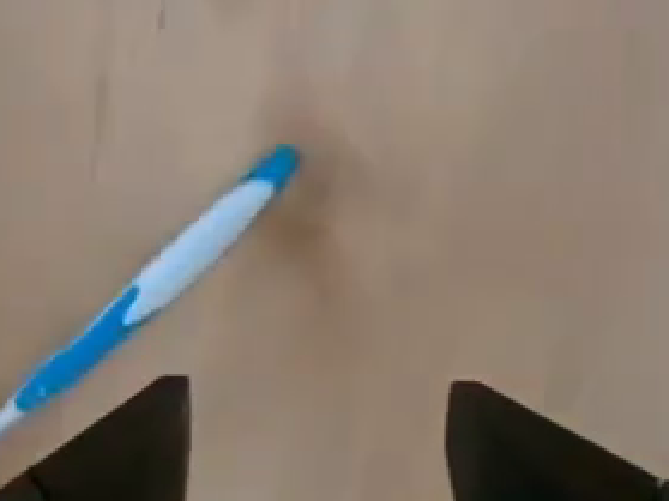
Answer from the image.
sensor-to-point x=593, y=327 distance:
0.225 meters
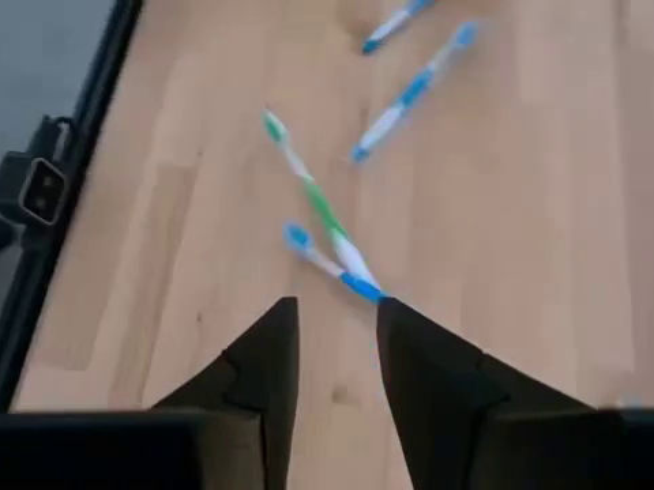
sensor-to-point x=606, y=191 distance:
0.406 meters
